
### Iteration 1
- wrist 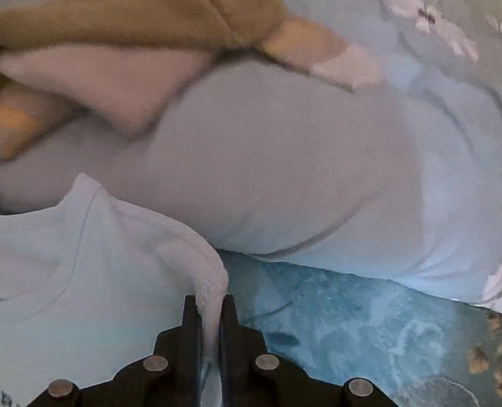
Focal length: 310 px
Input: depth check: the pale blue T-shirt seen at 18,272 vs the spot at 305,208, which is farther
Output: The spot at 305,208.
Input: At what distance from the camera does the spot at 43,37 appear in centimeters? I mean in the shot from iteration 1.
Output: Roughly 16 cm.

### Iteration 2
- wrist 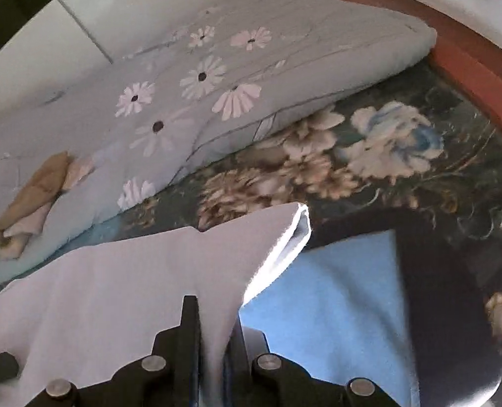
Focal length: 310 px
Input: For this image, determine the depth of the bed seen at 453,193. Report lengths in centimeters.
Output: Roughly 42 cm.
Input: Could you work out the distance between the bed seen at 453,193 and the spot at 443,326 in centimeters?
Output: Roughly 21 cm.
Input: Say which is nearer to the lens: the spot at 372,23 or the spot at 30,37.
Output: The spot at 372,23.
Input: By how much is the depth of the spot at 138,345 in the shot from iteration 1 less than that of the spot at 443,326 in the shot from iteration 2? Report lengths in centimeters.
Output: 19 cm.
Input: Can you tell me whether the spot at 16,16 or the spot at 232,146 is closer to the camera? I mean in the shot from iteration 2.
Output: The spot at 232,146.
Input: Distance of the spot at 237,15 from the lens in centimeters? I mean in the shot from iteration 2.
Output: Roughly 107 cm.
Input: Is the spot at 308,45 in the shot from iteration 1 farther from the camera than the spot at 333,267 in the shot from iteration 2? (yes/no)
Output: No.
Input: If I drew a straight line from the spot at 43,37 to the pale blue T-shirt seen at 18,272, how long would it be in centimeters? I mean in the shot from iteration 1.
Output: Roughly 17 cm.
